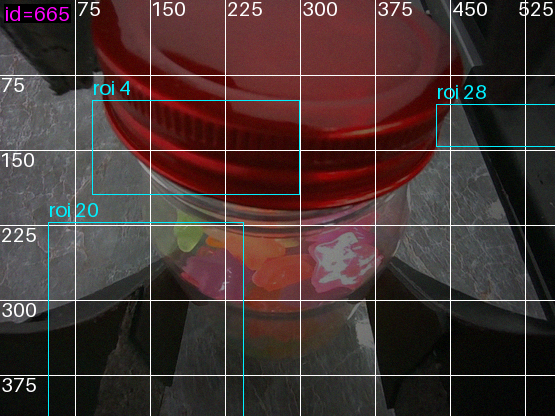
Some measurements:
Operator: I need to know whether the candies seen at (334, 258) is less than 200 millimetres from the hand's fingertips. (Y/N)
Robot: Y
